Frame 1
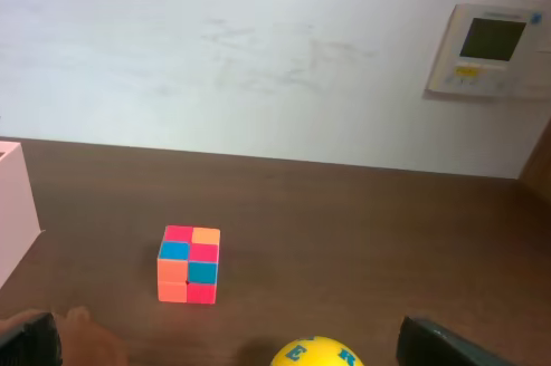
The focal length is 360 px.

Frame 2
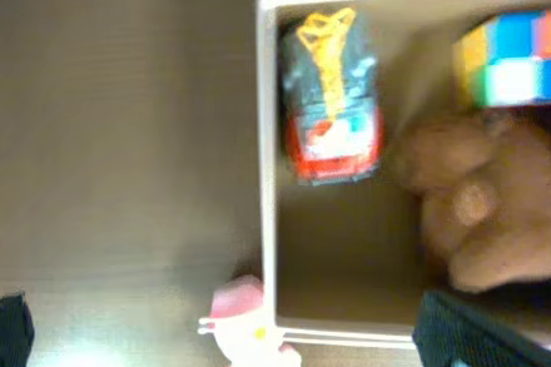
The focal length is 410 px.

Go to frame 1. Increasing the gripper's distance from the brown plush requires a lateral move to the right.
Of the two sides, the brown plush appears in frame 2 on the right.
